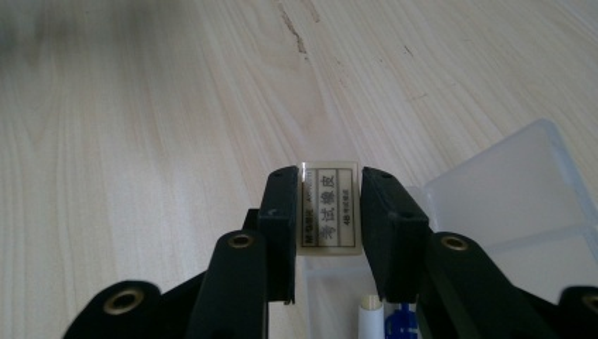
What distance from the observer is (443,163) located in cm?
20.5

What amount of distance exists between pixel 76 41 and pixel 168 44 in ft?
0.235

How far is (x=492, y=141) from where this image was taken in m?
0.215

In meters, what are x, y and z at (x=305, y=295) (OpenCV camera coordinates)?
(0.004, 0.069, 0.167)

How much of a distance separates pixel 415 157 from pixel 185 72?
0.583 ft

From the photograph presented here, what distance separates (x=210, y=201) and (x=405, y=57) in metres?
0.186

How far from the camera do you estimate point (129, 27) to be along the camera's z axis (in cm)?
24.9

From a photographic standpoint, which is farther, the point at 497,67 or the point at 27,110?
the point at 497,67

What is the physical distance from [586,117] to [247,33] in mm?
266

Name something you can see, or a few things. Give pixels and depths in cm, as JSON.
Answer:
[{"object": "eraser", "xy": [327, 205], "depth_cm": 9.6}, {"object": "box", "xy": [522, 184], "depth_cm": 12.2}]

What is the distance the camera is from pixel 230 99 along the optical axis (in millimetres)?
221

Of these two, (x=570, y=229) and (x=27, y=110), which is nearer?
(x=570, y=229)

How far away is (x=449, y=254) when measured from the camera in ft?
0.209

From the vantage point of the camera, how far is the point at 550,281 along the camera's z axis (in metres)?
0.111

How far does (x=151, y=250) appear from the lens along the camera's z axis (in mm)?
175

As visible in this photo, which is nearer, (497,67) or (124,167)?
(124,167)

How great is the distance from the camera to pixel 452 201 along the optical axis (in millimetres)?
157

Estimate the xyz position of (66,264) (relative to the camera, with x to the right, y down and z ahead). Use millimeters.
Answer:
(-129, 53, 170)
